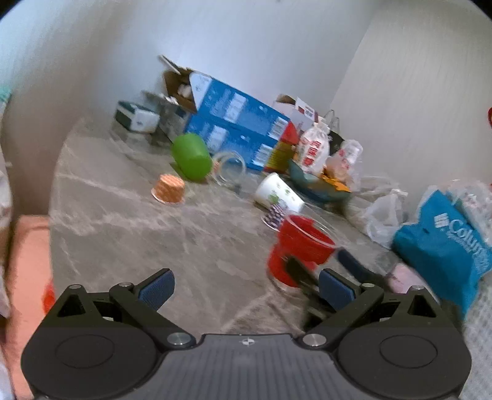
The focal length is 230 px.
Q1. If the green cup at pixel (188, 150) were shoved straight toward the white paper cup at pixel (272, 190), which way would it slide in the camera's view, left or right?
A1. right

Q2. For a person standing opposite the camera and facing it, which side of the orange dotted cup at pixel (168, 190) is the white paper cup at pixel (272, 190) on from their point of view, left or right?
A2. left

